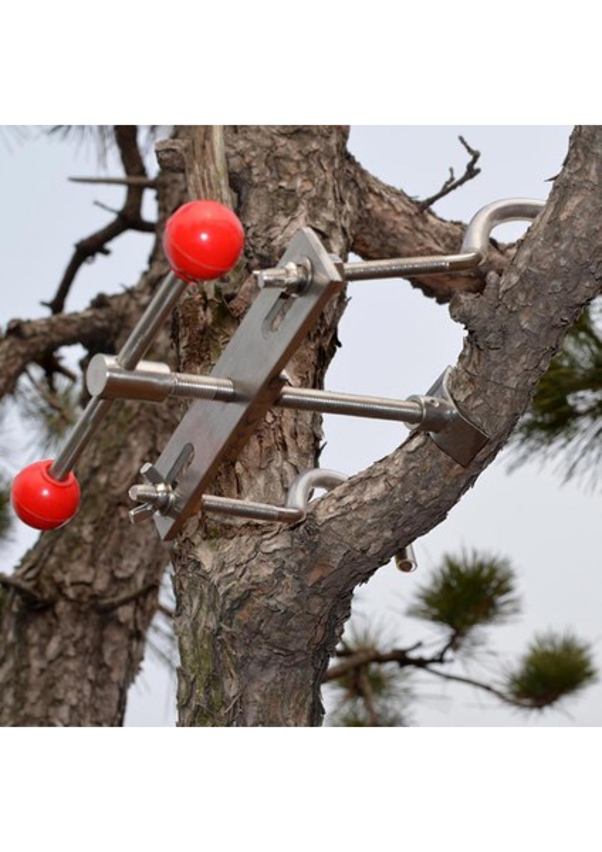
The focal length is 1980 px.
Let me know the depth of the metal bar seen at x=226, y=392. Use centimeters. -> around 73.9 cm
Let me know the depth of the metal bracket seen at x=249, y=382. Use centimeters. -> around 73.6 cm
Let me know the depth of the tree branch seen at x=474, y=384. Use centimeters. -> around 82.0 cm
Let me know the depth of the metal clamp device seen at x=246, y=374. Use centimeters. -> around 74.1 cm
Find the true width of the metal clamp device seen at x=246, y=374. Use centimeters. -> around 15.6 cm
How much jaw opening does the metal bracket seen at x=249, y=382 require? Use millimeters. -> around 25 mm
